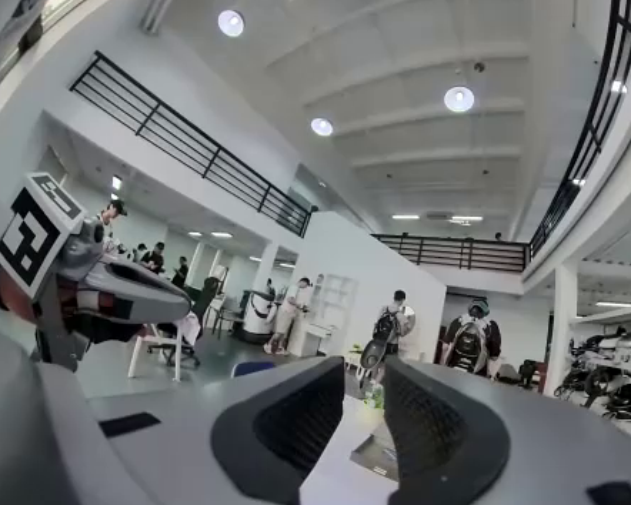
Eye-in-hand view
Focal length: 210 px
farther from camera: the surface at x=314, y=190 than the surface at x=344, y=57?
Yes.
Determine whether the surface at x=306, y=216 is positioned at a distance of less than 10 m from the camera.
Yes.
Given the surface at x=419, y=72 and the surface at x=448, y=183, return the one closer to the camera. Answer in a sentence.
Pretty sure it's the surface at x=419, y=72.
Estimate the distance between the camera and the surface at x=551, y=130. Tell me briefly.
Close to 2.24 m.
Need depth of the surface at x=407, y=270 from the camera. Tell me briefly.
About 4.04 m from the camera.
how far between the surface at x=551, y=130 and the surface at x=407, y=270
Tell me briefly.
Straight line: 4.22 m.
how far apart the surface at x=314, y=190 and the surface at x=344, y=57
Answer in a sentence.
I get 4.55 m.
